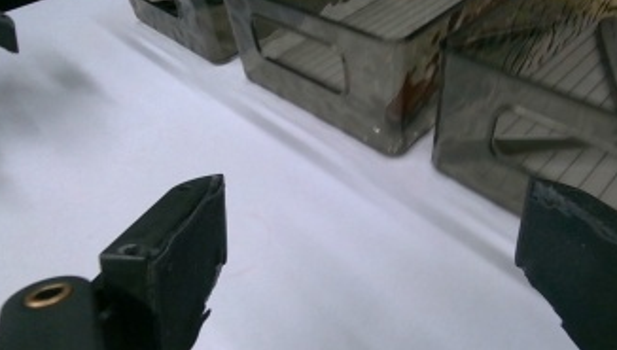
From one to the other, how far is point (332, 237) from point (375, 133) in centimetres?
6.7

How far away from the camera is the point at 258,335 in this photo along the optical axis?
181 mm

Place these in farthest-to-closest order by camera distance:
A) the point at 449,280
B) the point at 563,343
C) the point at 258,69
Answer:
the point at 258,69 → the point at 449,280 → the point at 563,343

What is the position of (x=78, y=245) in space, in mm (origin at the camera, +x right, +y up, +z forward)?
(-127, -39, 234)

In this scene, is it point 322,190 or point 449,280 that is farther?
point 322,190

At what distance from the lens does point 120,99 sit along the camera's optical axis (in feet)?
1.072

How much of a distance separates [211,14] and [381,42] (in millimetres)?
170

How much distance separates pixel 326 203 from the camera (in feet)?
0.732

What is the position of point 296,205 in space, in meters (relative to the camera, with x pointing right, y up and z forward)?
(-0.006, -0.016, 0.226)

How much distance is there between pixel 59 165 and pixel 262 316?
0.619ft

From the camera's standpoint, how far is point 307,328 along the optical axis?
17.9 centimetres

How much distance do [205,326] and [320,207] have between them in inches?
3.19

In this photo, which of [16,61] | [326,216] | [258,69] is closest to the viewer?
[326,216]

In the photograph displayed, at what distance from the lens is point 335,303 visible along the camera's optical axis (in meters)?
0.184

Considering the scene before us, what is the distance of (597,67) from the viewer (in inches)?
10.78

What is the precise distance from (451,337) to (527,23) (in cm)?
20.3

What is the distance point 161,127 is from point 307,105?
0.105m

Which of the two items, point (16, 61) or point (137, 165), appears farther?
point (16, 61)

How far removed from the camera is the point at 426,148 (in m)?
0.239

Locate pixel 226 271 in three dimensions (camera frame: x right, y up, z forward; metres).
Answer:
(-0.040, -0.048, 0.206)

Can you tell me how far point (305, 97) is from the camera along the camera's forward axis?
0.267m

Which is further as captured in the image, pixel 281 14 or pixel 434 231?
pixel 281 14

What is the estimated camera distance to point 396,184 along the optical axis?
0.734 ft
